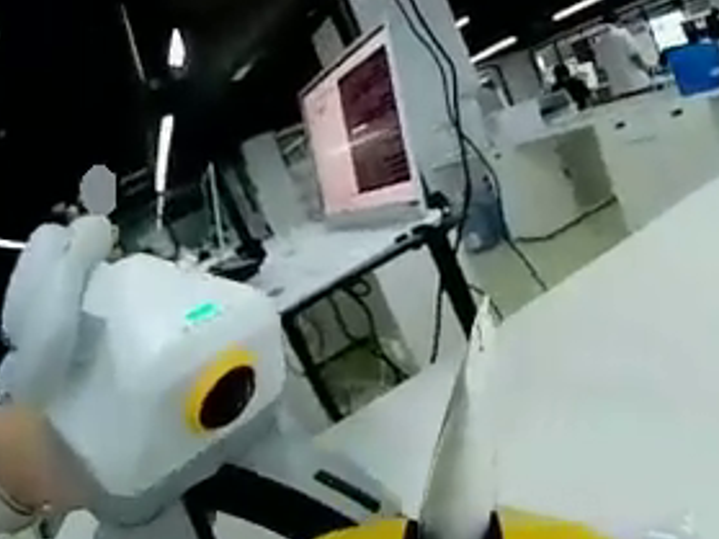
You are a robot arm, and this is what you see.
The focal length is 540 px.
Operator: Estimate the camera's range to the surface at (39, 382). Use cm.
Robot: 13.2 cm
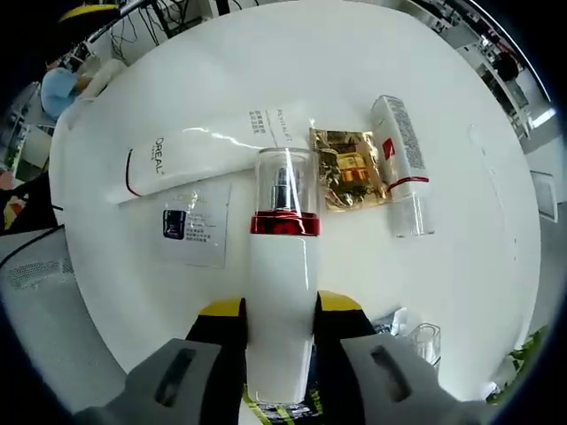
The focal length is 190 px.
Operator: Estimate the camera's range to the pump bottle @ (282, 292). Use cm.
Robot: 8.6 cm
